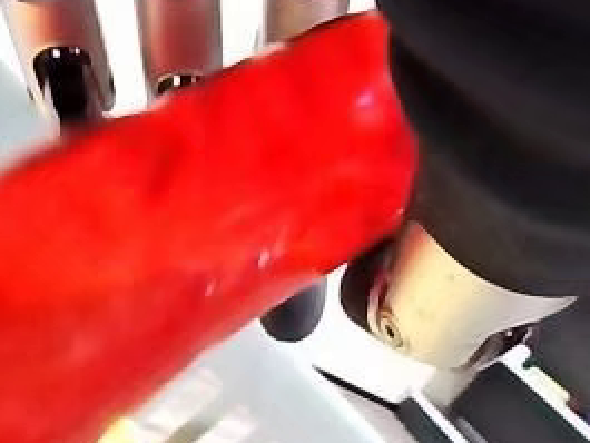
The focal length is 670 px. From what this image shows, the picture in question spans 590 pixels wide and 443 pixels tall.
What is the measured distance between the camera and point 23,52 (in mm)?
129

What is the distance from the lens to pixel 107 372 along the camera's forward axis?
0.281 feet

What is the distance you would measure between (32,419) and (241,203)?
0.131 feet

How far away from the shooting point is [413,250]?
0.329ft

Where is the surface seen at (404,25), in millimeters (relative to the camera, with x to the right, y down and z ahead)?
(10, -18, 66)

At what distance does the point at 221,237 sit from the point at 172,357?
1.8cm

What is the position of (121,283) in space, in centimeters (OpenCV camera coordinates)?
(-2.3, 0.8, 8.6)

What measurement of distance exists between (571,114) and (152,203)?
0.176 feet

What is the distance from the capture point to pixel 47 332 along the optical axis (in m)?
0.082

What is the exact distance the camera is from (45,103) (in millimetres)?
134

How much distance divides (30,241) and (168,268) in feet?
0.059

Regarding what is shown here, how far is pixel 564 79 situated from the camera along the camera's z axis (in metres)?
0.058

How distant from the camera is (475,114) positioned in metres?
0.069

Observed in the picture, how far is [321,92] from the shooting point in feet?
0.337

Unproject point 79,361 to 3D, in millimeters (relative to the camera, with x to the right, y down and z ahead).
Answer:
(-28, 18, 83)

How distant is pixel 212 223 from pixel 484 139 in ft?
0.129

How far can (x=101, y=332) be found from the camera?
85mm
